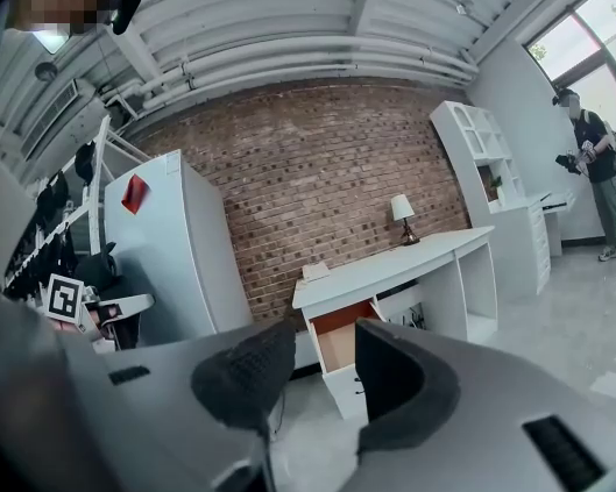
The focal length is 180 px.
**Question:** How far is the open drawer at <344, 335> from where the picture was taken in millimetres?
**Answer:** 753 mm

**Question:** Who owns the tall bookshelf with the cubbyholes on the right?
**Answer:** The photograph does not indicate its owner.

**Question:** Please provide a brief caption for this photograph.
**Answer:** Gripper's view of a brick-walled room

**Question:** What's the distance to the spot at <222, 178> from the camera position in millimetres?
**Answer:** 1241 mm

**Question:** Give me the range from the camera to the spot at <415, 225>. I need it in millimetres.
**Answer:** 1318 mm

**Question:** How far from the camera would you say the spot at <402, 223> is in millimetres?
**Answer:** 1310 mm

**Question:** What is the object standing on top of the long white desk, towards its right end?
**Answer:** It is a small table lamp with a white shade.

